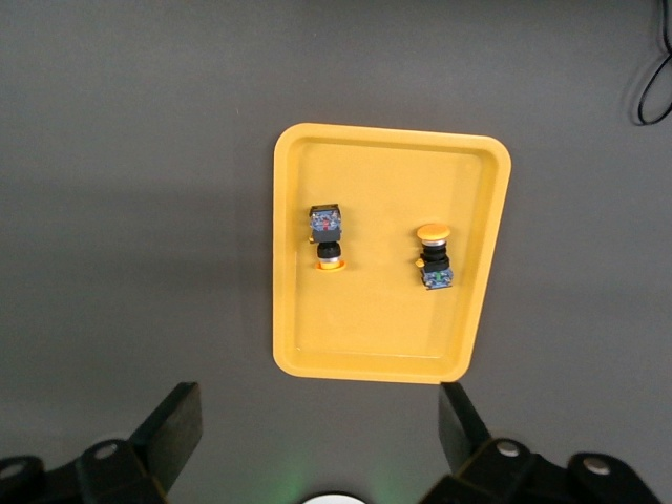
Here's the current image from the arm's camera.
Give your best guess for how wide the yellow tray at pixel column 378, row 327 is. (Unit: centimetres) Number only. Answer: 27
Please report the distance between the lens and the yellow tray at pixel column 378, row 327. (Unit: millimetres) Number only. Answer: 560
